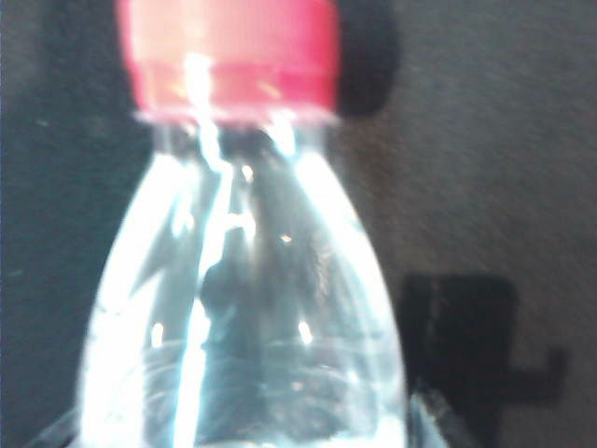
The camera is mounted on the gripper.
the spot at [254, 21] or the spot at [464, 107] farther away: spot at [464, 107]
the spot at [452, 33] range from camera (cm): 9.6
the spot at [356, 273] camera distance (cm): 10.8
the spot at [29, 79] depth from viewpoint (cm): 9.8
the spot at [571, 314] distance from viewpoint (cm): 11.4
